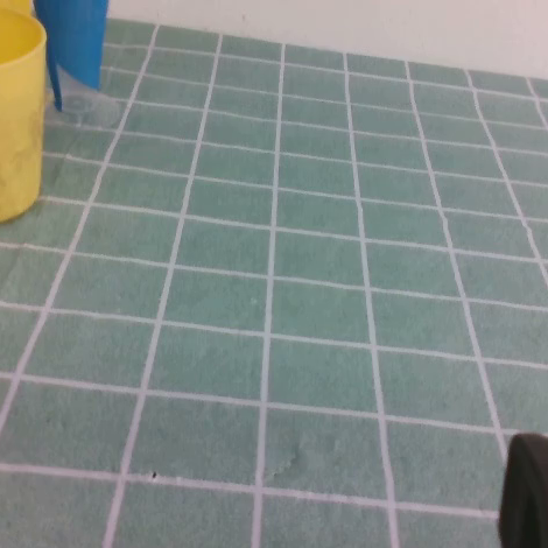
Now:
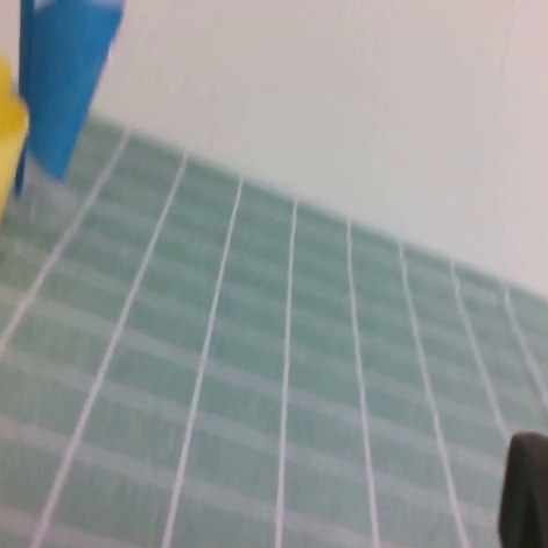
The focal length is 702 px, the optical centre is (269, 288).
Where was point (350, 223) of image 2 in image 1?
[408, 64]
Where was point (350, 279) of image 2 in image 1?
[416, 119]
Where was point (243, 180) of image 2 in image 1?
[284, 46]
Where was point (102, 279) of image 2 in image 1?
[158, 170]
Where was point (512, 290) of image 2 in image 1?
out of view
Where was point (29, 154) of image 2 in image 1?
[60, 68]
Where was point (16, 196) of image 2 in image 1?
[58, 109]
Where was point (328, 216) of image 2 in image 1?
[382, 62]
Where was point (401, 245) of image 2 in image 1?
[468, 72]
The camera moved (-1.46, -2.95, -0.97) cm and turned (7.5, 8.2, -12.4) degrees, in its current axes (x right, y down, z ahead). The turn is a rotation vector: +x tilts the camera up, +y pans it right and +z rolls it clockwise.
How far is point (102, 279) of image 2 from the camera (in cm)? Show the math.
Match in image 1: (158, 170)
Lens distortion: small
Corrected for the turn = (158, 170) rotated by (-7.5, -8.2, 12.4) degrees = (74, 228)
Shift in y = 228 - 279 = -51 px
Pixels from centre = 228 - 288 = -60 px
Depth = (focal length · move down - pixels from centre · move ahead) / shift = (702 · (-2.95) - (-60) · (-0.97)) / (-51) = (-2070.9 - 58.2) / (-51) = -2129.1 / (-51) = 41.7 cm
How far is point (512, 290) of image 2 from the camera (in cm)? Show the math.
Match in image 1: out of view, so can't triangulate
Estimated depth ≈ 64.5 cm
